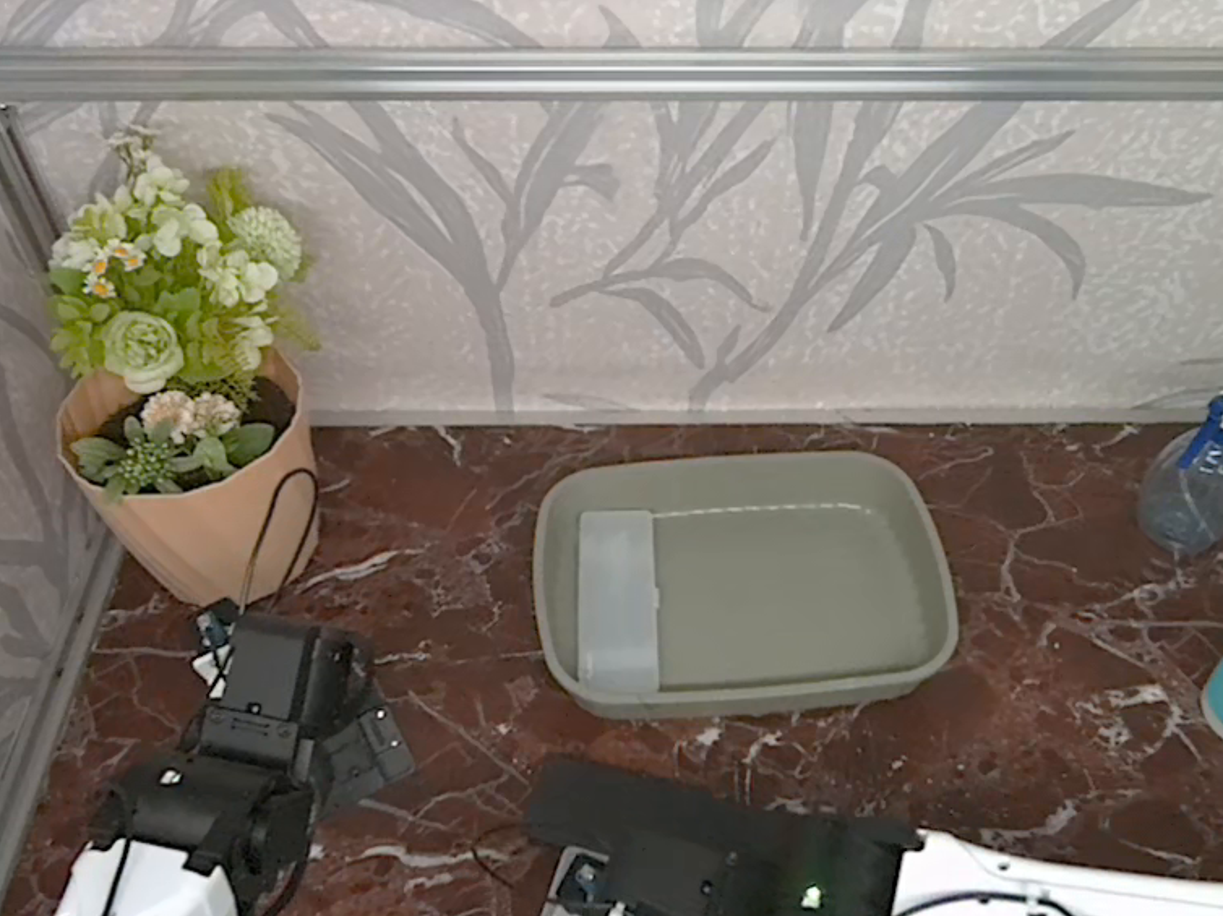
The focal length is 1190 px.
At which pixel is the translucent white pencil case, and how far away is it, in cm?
(615, 599), 106.6 cm
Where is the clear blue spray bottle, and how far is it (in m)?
(1194, 500), 1.149 m
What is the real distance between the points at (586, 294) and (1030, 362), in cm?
46.5
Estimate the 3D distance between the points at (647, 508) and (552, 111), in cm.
36.1
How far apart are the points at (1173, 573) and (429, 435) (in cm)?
74.3
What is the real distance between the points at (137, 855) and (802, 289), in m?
0.829
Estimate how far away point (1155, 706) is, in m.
1.021
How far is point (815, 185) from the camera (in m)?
1.075
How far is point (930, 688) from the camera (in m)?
1.019
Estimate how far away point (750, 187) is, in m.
1.072
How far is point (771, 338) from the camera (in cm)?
120.5
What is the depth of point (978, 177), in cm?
106.7
